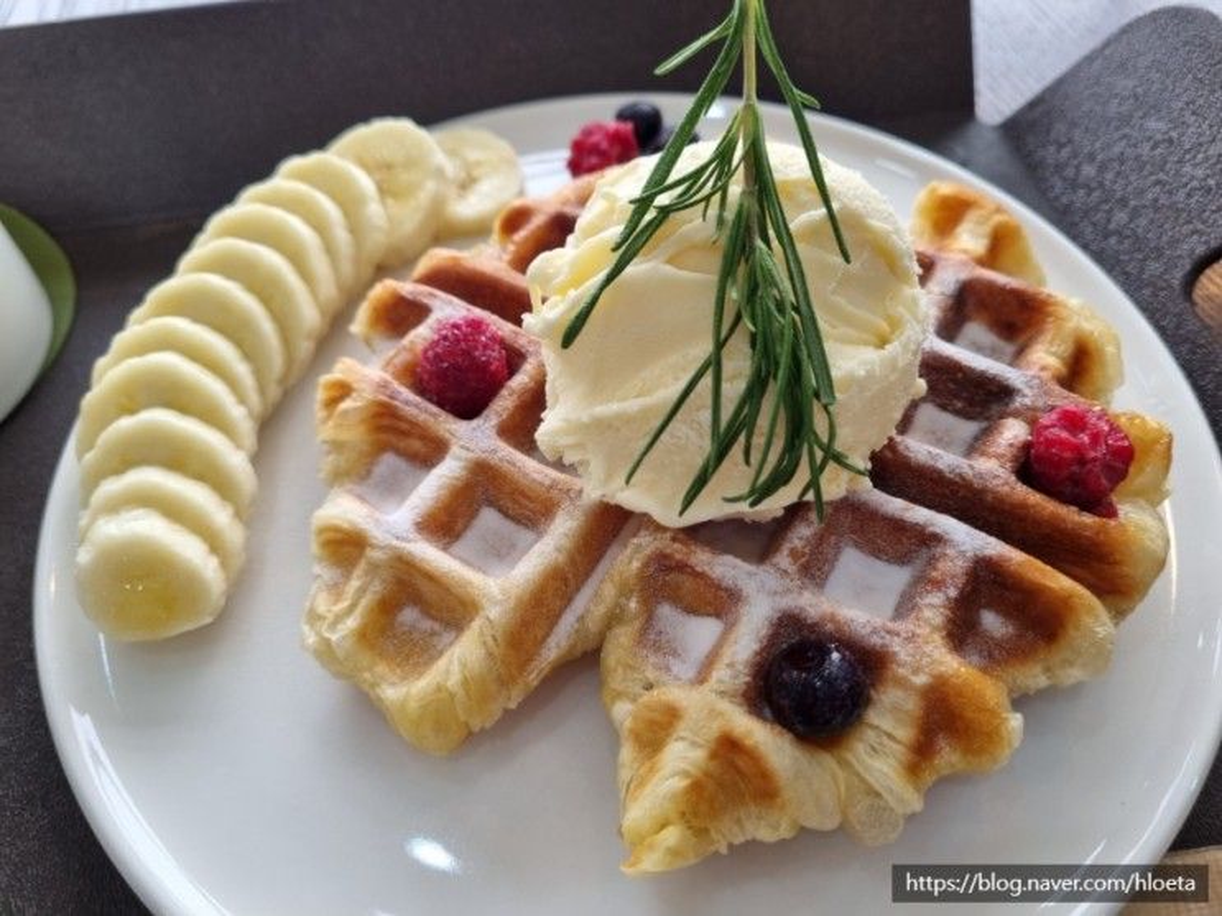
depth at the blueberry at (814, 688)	27.2 cm.
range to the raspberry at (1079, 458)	29.3 cm.
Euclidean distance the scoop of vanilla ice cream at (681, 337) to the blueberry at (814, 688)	5.9 cm.
